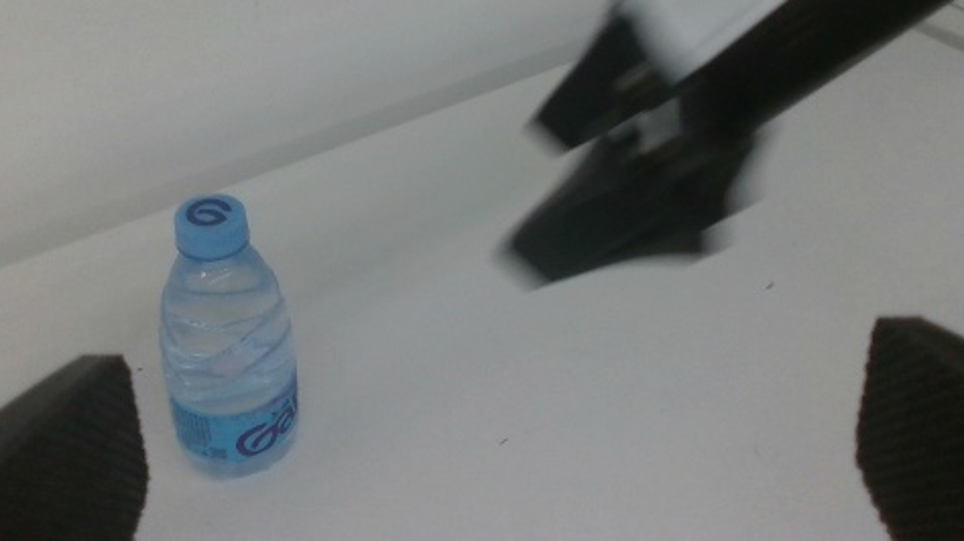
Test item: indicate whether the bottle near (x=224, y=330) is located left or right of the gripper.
Left
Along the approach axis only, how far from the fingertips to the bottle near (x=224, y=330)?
28.0 cm
